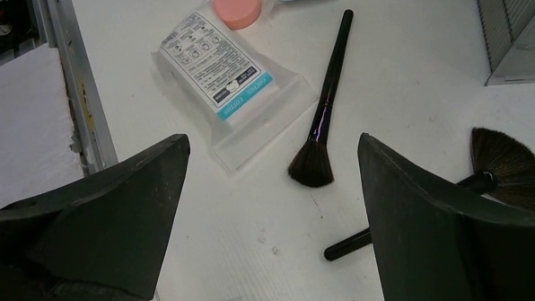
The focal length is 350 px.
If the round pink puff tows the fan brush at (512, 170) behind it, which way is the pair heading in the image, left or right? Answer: left
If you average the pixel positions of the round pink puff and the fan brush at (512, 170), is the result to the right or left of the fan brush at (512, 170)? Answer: left
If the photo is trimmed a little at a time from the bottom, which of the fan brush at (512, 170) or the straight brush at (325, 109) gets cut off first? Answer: the fan brush
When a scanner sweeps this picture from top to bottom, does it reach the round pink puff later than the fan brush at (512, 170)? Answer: no
